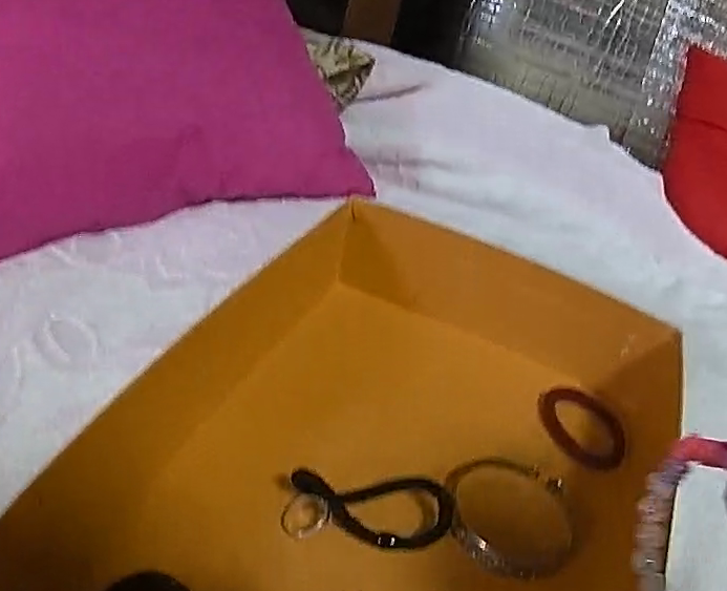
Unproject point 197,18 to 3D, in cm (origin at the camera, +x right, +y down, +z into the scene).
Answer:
(-12.6, -22.2, 46.1)

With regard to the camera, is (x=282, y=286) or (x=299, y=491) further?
(x=282, y=286)

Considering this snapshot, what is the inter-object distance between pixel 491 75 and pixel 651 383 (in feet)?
3.000

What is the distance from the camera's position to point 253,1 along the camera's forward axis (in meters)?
0.522

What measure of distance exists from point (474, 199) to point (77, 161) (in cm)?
39.4

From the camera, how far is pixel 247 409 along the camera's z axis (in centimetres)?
29.2

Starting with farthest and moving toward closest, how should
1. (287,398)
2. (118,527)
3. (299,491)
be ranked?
(287,398)
(299,491)
(118,527)

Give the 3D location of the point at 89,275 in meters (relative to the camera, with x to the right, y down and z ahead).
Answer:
(-0.168, -0.019, 0.374)

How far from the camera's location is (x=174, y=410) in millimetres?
250

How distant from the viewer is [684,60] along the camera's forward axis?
0.967 meters

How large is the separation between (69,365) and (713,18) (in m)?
1.090

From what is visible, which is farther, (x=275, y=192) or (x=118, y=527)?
(x=275, y=192)

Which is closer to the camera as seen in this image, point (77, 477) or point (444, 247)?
point (77, 477)

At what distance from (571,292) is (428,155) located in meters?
0.363

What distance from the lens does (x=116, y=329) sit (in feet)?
1.105

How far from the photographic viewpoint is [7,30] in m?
0.353

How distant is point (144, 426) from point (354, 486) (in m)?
0.092

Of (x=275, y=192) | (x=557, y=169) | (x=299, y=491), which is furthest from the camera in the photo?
(x=557, y=169)

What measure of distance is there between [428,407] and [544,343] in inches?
3.41

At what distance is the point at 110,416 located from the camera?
0.207 meters

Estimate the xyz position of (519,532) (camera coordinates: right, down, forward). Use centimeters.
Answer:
(6.8, 10.0, 25.7)

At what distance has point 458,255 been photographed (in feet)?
1.168

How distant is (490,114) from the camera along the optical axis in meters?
0.706
